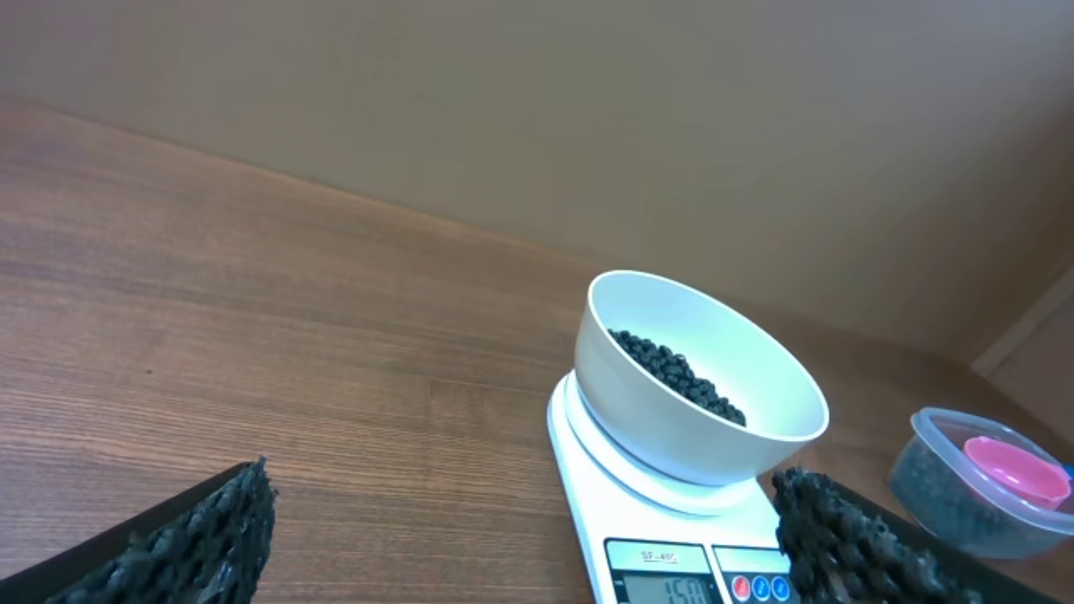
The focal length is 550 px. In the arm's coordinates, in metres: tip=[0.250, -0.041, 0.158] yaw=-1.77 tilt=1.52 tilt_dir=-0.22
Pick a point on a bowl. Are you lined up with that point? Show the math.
Bowl: at (710, 452)
Going straight down, the gripper lands: below the picture
Error right in the picture ≈ 0.132 m
Error up in the picture ≈ 0.145 m
Picture right, in the arm's axes = (cos(yaw), sin(yaw)) = (cos(-1.77), sin(-1.77)) = (-0.198, -0.980)
Picture up, in the arm's axes = (-sin(yaw), cos(yaw)) = (0.980, -0.198)
Move = error right × picture right + error up × picture up = 0.132 × (-0.198, -0.980) + 0.145 × (0.980, -0.198) = (0.116, -0.158) m
Target = tip + move = (0.250, -0.041) + (0.116, -0.158) = (0.366, -0.199) m
Length of the move = √(0.116² + (-0.158)²) = 0.196 m
Lined up (within 0.02 m)? 0.196 ≥ 0.02, so no
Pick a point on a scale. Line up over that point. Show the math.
Scale: at (677, 537)
Going straight down, the gripper lands: below the picture
Error right in the picture ≈ 0.142 m
Error up in the picture ≈ 0.137 m
Picture right, in the arm's axes = (cos(yaw), sin(yaw)) = (cos(-1.77), sin(-1.77)) = (-0.198, -0.980)
Picture up, in the arm's axes = (-sin(yaw), cos(yaw)) = (0.980, -0.198)
Move = error right × picture right + error up × picture up = 0.142 × (-0.198, -0.980) + 0.137 × (0.980, -0.198) = (0.106, -0.166) m
Target = tip + move = (0.250, -0.041) + (0.106, -0.166) = (0.356, -0.207) m
Length of the move = √(0.106² + (-0.166)²) = 0.197 m
Lined up already (within 0.02 m)? 0.197 ≥ 0.02, so no
